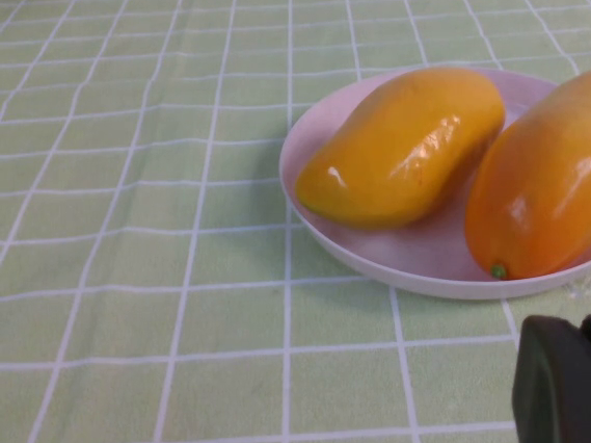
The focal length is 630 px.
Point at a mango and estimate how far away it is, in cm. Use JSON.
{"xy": [413, 140], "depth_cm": 27.7}
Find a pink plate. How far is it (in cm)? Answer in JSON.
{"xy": [423, 258], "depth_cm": 29.0}
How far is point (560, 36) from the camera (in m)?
0.444
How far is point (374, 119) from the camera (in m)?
0.286
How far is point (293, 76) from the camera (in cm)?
42.5
